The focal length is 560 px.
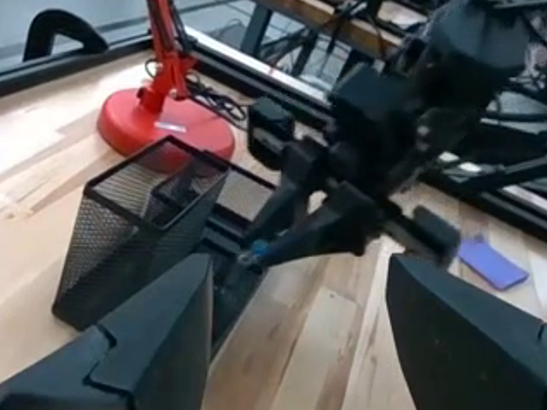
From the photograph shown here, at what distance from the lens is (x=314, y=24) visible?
1.70m

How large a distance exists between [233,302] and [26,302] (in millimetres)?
144

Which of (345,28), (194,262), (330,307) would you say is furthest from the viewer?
(345,28)

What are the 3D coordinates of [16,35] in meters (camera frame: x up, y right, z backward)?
(0.851, -1.288, -2.720)

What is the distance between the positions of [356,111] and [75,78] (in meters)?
0.41

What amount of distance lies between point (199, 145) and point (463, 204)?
396 millimetres

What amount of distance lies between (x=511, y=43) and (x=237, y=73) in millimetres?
514

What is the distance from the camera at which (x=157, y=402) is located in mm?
68

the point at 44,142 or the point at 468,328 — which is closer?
the point at 468,328

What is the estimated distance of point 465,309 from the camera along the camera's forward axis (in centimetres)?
8.1

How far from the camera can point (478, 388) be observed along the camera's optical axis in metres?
0.07

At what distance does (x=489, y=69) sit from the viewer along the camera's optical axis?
0.35 m

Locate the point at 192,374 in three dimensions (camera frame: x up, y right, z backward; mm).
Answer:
(-26, -13, -86)

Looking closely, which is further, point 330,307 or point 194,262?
point 330,307

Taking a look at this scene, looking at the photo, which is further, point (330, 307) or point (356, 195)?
point (330, 307)

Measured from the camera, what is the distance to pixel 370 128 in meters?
0.37

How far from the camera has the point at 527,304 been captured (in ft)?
1.99

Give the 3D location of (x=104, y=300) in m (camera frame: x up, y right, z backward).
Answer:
(-0.058, -0.103, -0.339)

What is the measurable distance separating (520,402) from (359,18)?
5.725 feet

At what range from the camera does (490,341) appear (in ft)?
0.23

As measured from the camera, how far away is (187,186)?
0.40 meters

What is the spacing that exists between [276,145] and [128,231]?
14.8cm

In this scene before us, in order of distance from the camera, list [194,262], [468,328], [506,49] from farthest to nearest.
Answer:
[506,49] > [194,262] > [468,328]
